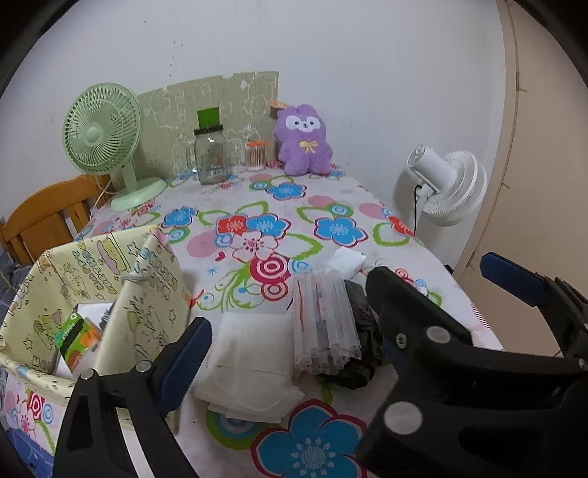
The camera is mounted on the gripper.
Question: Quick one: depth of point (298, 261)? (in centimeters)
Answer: ~28 cm

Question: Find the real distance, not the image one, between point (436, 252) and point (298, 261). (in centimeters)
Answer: ~114 cm

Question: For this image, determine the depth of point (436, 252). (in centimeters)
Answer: ~110 cm

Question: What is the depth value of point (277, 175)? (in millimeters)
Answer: ~538 mm

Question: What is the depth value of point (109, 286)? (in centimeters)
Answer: ~19 cm

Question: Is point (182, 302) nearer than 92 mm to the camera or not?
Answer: no

